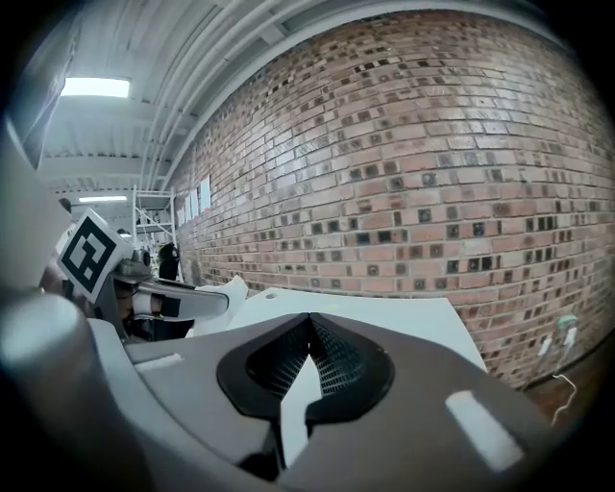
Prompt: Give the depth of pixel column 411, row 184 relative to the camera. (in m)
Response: 0.411m

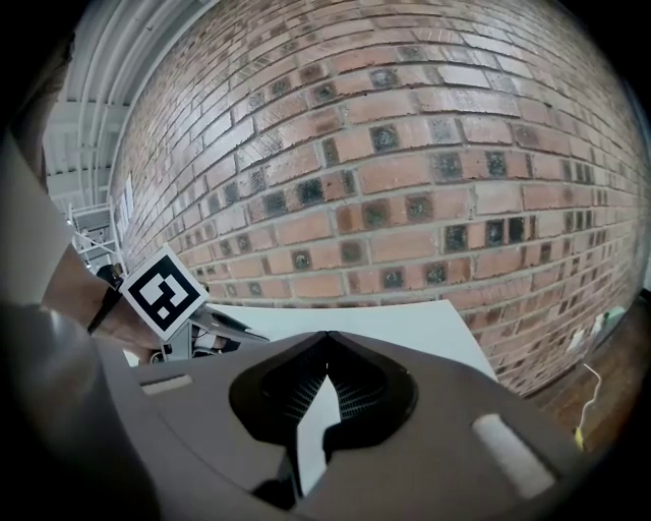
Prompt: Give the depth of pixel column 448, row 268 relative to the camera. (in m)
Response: 0.230m

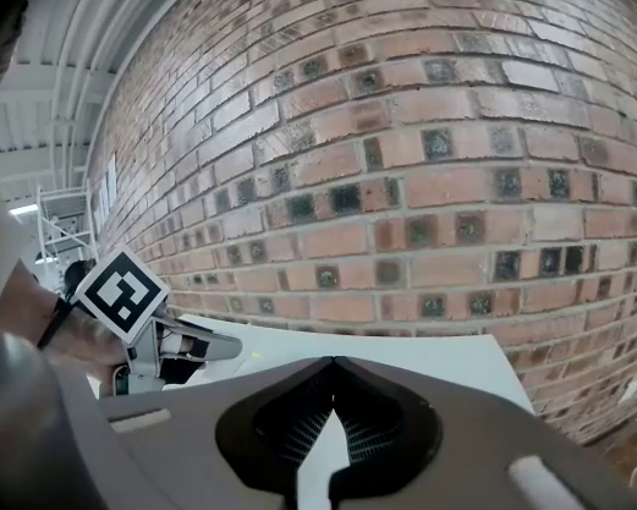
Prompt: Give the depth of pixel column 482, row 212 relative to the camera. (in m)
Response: 0.197m

